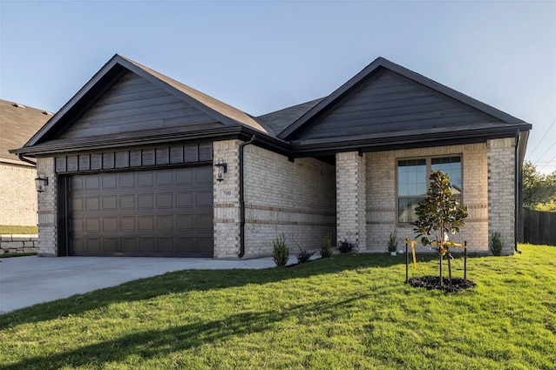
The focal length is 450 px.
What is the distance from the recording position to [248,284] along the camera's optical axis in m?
8.23

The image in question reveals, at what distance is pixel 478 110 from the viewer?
1315cm

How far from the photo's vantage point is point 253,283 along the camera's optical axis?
27.3 feet

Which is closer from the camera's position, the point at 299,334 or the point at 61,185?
the point at 299,334

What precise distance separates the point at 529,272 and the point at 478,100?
601 cm

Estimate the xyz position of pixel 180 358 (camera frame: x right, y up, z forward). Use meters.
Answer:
(-1.02, -1.82, 4.72)

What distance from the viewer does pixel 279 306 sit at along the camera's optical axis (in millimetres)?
6570

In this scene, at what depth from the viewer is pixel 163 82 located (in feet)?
46.4

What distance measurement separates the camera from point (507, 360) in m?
4.57

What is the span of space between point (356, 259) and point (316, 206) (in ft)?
22.6

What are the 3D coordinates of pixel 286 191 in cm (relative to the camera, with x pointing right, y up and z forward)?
(29, -21, 1566)

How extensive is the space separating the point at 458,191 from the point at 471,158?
44.3 inches

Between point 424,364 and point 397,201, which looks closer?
point 424,364

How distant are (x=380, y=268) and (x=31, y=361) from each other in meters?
6.69

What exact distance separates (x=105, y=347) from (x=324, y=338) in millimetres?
2472

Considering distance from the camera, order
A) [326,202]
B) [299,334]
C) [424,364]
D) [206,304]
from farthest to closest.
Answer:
[326,202] > [206,304] > [299,334] > [424,364]

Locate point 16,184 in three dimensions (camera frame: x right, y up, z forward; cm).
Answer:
(-1195, 4, 2056)

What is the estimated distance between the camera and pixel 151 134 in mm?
13781

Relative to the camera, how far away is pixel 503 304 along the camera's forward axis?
6.34 m

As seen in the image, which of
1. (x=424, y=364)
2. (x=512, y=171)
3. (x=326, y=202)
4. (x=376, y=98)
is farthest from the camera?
(x=326, y=202)

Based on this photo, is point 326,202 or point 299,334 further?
point 326,202

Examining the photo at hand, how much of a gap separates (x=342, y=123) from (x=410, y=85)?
243 cm

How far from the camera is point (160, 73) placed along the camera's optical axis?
51.1ft
